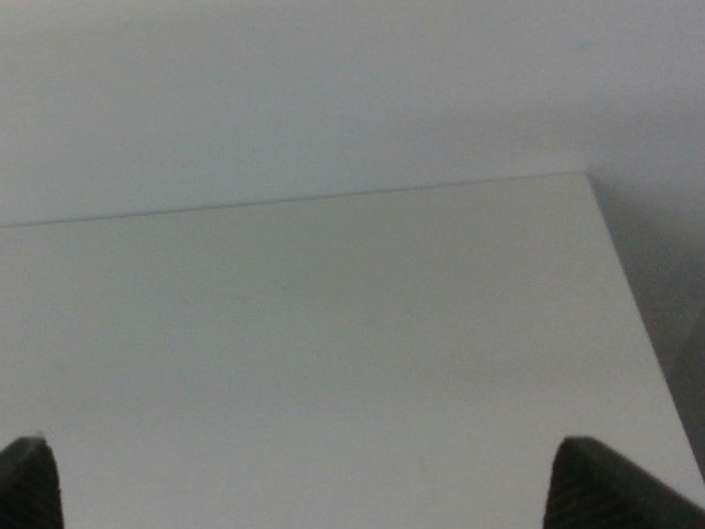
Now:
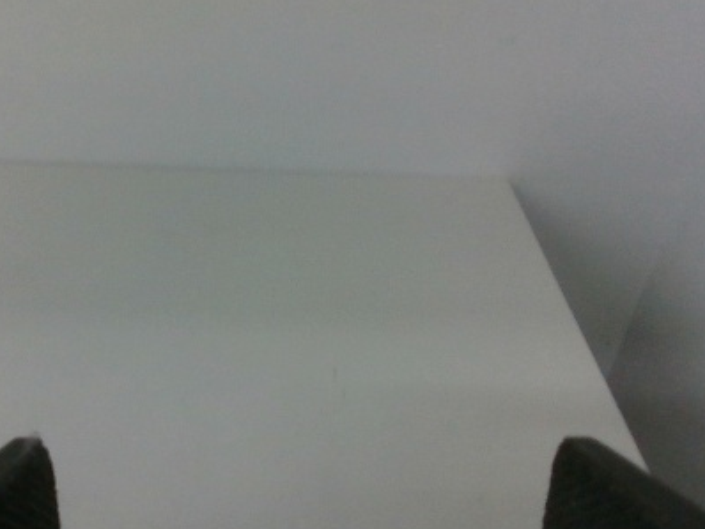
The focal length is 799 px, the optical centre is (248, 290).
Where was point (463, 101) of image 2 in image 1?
[531, 112]
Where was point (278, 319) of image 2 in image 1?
[359, 398]
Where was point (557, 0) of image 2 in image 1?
[632, 8]
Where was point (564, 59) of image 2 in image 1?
[641, 60]
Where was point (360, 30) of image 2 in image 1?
[416, 63]
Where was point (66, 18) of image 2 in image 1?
[111, 92]
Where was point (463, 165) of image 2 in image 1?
[534, 166]
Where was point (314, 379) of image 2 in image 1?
[400, 473]
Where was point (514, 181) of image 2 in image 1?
[589, 174]
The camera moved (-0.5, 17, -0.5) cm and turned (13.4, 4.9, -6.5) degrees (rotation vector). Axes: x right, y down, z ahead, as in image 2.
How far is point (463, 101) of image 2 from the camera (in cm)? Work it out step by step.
Same point in image 1: (531, 112)
Lens distortion: small
Corrected for the turn = (531, 112) rotated by (-13.4, -4.9, 6.5) degrees = (458, 331)
Parallax in y = 331 - 101 = 230 px
Pixels from centre = 331 - 290 = 41 px
Depth = (focal length · move down - pixels from centre · move ahead) / parallax = (799 · 17 - 41 · (-0.5)) / 230 = (13583 - (-20.5)) / 230 = 13603.5 / 230 = 59.1 cm
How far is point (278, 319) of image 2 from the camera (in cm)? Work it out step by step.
Same point in image 1: (359, 398)
Lens distortion: small
Corrected for the turn = (359, 398) rotated by (-13.4, -4.9, 6.5) degrees = (270, 605)
Parallax in y = 605 - 319 = 286 px
Pixels from centre = 605 - 290 = 315 px
Depth = (focal length · move down - pixels from centre · move ahead) / parallax = (799 · 17 - 315 · (-0.5)) / 286 = (13583 - (-157.5)) / 286 = 13740.5 / 286 = 48.0 cm
